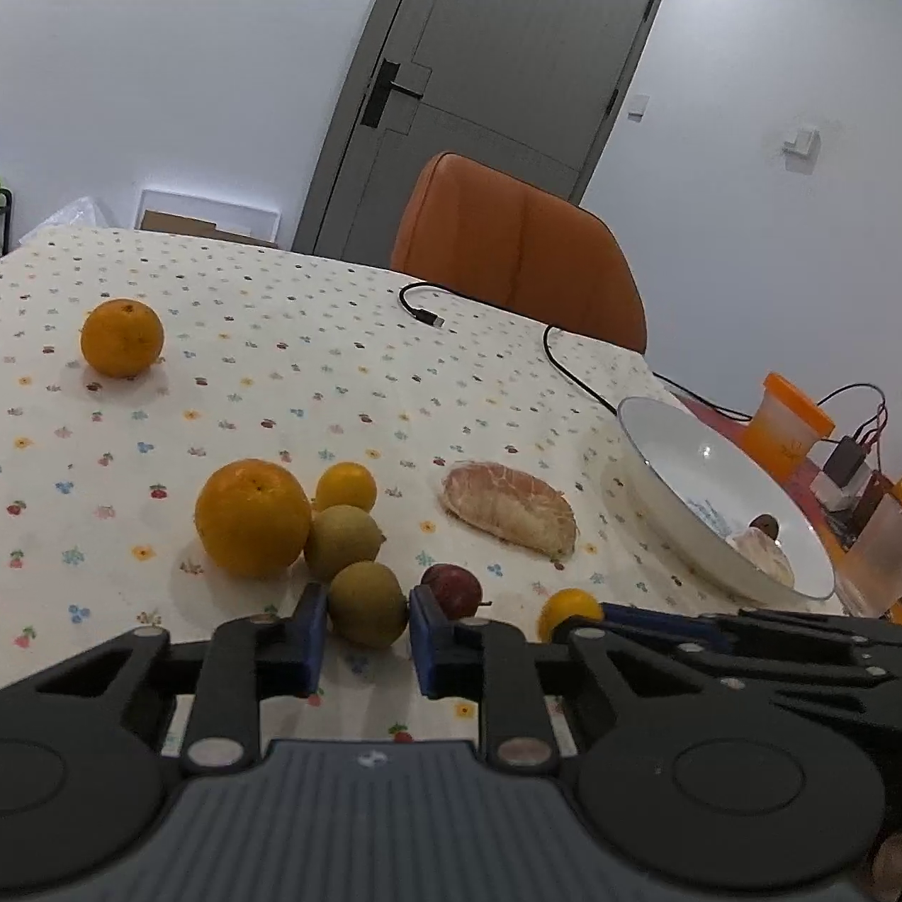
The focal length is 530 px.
(1) Tapping the orange-lidded cup on its right side as the camera sees it: will that move the orange-lidded cup away from the orange located at (252, 509)?
Solution: No.
(2) To tow the orange located at (252, 509) closer to the centre of the photo, which side of it should the rope be tied to, left or right?
Solution: Right.
(3) If a robot cleared objects in order of distance from the camera, farthest first, would the orange-lidded cup be cleared before the kiwi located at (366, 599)?
Solution: Yes.
(4) Which direction word would mislead someone about where the orange-lidded cup is relative to the kiwi, right or left?
Solution: Left.
(5) Ranking the objects by how close they appear to the image's bottom edge, closest first, does the orange-lidded cup rank above the kiwi?
Solution: No.
(6) Would the orange-lidded cup need a longer hook than the orange located at (252, 509) to pull it in to the camera?
Solution: Yes.
